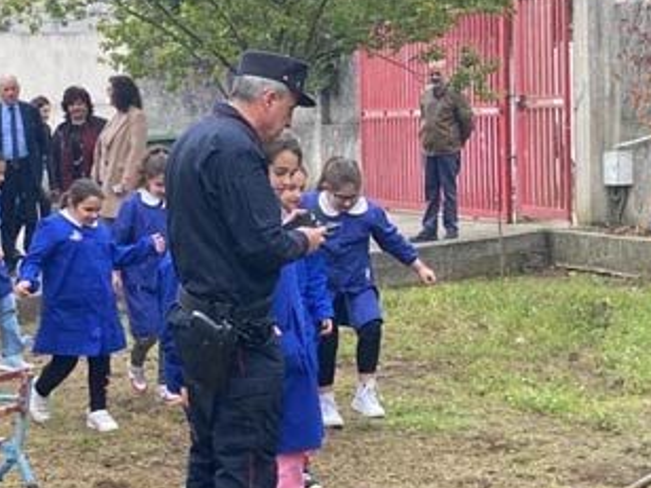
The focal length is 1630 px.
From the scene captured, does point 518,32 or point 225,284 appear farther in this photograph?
point 518,32

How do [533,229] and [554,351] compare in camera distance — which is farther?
[533,229]

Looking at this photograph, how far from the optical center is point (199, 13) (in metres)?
12.1

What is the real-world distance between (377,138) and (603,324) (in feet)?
24.7

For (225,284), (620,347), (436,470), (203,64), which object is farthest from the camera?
(203,64)

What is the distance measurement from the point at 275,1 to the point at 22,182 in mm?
2726

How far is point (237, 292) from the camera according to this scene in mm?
5353

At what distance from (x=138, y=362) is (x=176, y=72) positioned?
15.7ft

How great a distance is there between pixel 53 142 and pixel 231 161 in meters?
8.87

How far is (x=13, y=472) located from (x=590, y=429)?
117 inches

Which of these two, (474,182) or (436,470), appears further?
(474,182)

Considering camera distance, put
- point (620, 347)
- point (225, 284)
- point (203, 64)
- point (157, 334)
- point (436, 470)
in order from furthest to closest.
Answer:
1. point (203, 64)
2. point (620, 347)
3. point (157, 334)
4. point (436, 470)
5. point (225, 284)

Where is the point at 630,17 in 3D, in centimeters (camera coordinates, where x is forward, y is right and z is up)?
(1441, 272, 201)

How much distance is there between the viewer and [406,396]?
9.54m

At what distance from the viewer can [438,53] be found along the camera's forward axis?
568 inches

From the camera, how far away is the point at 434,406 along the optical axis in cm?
920

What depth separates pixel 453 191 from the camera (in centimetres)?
1483

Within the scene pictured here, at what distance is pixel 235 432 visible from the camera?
5351 millimetres

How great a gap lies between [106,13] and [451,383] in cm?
551

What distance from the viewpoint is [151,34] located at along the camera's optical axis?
515 inches

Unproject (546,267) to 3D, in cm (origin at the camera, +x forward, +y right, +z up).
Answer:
(1469, 200, -21)

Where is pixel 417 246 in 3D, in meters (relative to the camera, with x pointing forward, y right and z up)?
(14.33, 0.81, -0.02)

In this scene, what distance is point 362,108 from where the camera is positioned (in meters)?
19.1
